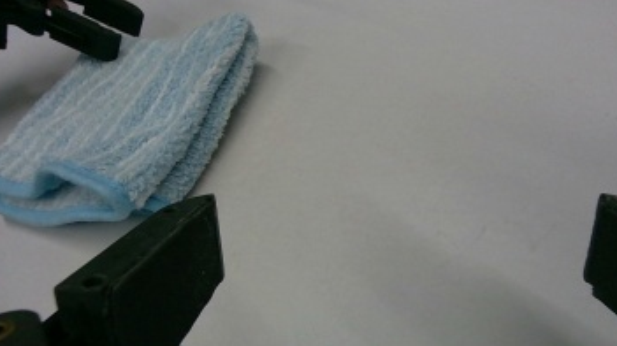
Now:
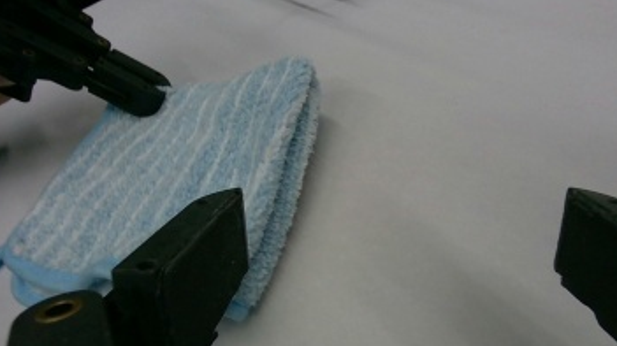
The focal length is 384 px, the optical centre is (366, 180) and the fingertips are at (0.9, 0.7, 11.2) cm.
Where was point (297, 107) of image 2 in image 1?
[229, 52]
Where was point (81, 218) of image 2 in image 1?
[44, 144]
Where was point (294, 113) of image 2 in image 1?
[227, 57]
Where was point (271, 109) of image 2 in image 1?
[208, 53]
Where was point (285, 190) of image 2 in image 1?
[212, 118]
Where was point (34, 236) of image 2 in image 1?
[3, 159]
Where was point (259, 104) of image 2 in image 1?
[201, 50]
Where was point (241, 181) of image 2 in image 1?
[177, 110]
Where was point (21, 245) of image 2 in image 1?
out of view
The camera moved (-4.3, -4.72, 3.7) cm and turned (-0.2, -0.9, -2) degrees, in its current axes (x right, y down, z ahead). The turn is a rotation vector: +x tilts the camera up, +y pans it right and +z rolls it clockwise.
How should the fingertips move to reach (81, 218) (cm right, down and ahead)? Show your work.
Match in image 1: (44, 144)
Lens distortion: small
With the camera's turn undone = (44, 144) rotated by (0.2, 0.9, 2) degrees = (55, 132)
Disparity in y = 132 − 218 = -86 px
Pixels from centre = 132 − 180 = -48 px
Depth = (focal length × move down − pixels from centre × move ahead) ÷ disparity = (384 × (-4.72) − (-48) × 3.7) ÷ (-86) = (-1812.48 − (-177.6)) ÷ (-86) = -1634.88 ÷ (-86) = 19.0 cm
Right of the camera ≈ -14.3 cm
Down from the camera ≈ 1.9 cm
From the fingertips = (right, down, depth) − fingertips = (-14.3, 1.9, 19.0) − (0.9, 0.7, 11.2) = (-15.2, 1.2, 7.8) cm
Between the fingers? no
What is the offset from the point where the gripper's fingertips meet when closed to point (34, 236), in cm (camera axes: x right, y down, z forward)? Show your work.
Match in image 1: (3, 159)
Lens distortion: small
With the camera's turn undone = (3, 159) rotated by (0.2, 0.9, 2) degrees = (15, 146)
Disparity in y = 146 − 236 = -90 px
Pixels from centre = 146 − 180 = -34 px
Depth = (focal length × move down − pixels from centre × move ahead) ÷ disparity = (384 × (-4.72) − (-34) × 3.7) ÷ (-90) = (-1812.48 − (-125.8)) ÷ (-90) = -1686.68 ÷ (-90) = 18.7 cm
Right of the camera ≈ -16.4 cm
Down from the camera ≈ 2.7 cm
From the fingertips = (right, down, depth) − fingertips = (-16.4, 2.7, 18.7) − (0.9, 0.7, 11.2) = (-17.3, 2.0, 7.5) cm
Between the fingers? no
